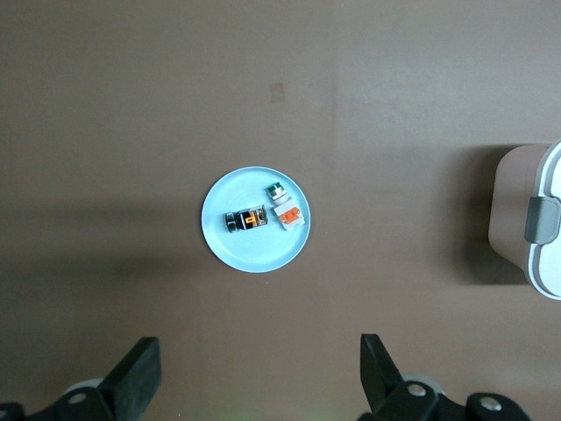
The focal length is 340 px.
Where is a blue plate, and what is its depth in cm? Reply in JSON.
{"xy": [255, 253], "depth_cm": 60.0}
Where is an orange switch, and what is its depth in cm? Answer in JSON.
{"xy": [247, 220], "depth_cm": 56.0}
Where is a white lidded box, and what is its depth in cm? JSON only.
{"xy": [544, 229], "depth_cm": 45.1}
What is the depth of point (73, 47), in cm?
52.7
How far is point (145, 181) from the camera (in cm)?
57.2
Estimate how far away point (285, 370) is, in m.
0.653
